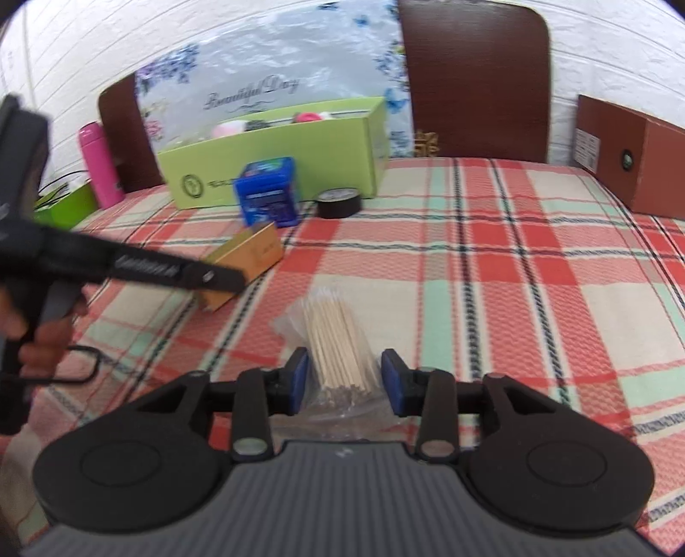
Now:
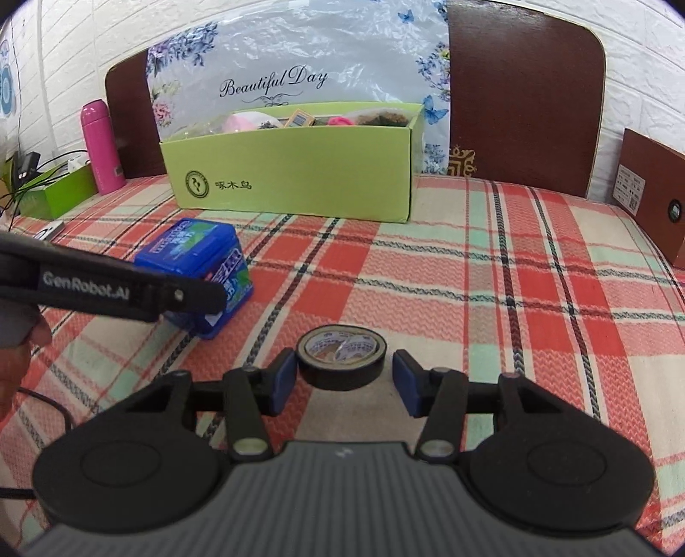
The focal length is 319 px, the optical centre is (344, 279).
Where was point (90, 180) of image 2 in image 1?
[92, 196]
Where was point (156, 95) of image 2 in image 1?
[148, 113]
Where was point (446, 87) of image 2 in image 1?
[404, 79]
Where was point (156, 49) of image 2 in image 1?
[143, 71]
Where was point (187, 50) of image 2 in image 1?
[172, 70]
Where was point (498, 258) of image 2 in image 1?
[453, 217]
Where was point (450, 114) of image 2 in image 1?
[411, 102]
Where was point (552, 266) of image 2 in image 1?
[505, 218]
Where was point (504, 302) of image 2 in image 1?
[456, 249]
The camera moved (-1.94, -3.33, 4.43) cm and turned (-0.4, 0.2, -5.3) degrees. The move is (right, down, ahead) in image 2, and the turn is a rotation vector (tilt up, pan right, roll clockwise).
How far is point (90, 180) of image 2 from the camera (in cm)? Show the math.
Match in image 1: (92, 196)
Lens distortion: too large to triangulate
Estimated depth ≈ 48.2 cm
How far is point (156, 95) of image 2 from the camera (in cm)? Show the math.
Match in image 1: (148, 113)
Lens distortion: too large to triangulate
Estimated depth ≈ 41.1 cm
